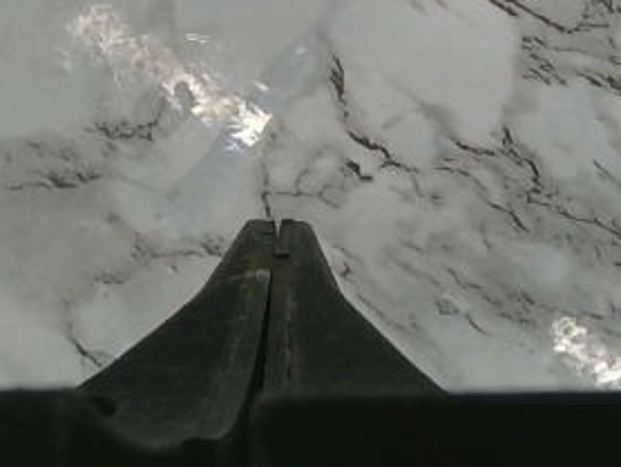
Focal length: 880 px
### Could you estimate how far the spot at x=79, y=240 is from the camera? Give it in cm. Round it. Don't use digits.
twenty-two centimetres

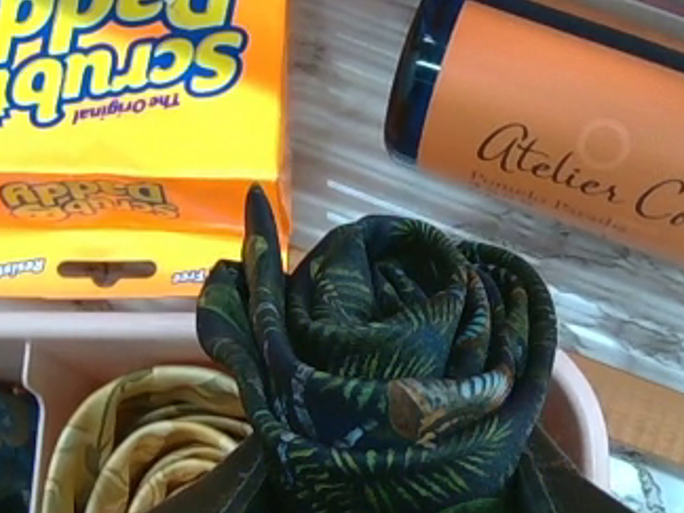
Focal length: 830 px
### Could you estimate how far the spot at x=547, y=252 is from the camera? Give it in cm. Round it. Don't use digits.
twenty-six centimetres

